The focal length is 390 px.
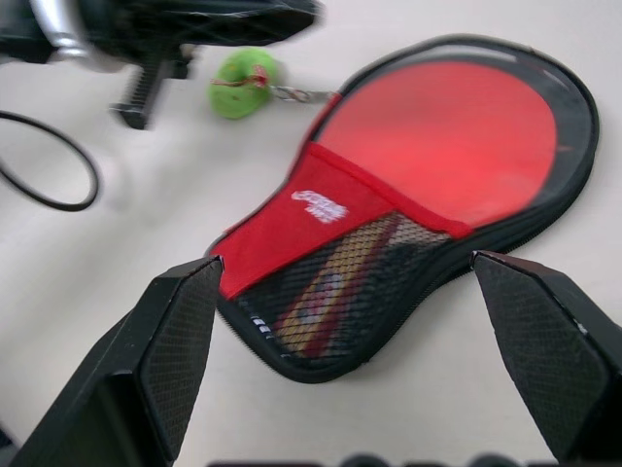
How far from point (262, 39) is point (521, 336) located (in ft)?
0.582

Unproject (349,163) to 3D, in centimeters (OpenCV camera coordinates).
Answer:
(2.9, -4.6, 25.3)

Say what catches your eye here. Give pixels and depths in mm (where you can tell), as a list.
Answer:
- table tennis paddle (457,137)
- small green charm (241,84): 317 mm

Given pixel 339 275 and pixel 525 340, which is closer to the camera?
pixel 525 340

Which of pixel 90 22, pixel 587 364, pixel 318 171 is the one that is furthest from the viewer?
pixel 318 171

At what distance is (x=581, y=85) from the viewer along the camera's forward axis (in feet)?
0.796

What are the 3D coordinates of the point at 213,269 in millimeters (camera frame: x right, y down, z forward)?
(-23, 9, 97)

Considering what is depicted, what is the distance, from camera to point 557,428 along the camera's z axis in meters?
0.069

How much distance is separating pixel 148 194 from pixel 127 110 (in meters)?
0.114

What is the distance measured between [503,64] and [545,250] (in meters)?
0.138

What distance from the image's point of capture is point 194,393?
81mm

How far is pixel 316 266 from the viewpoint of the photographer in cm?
22.6

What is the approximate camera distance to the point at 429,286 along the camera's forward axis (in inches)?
8.19

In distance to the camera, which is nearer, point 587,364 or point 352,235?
point 587,364

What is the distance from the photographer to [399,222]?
22.5cm

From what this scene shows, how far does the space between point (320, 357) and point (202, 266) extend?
13.0cm

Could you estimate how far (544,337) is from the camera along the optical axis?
0.238 ft

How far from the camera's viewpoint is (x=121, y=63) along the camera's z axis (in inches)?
8.30
